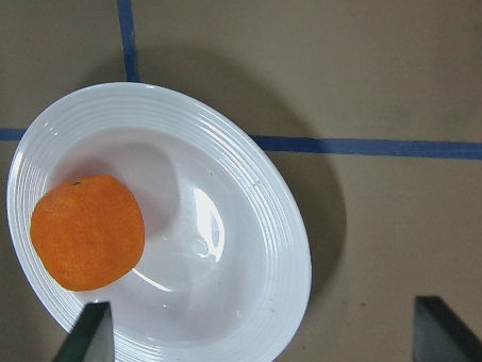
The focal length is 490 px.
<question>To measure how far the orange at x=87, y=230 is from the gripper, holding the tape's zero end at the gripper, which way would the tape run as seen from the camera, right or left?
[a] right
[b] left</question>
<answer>b</answer>
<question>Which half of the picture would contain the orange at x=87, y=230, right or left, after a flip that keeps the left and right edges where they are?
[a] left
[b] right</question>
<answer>a</answer>
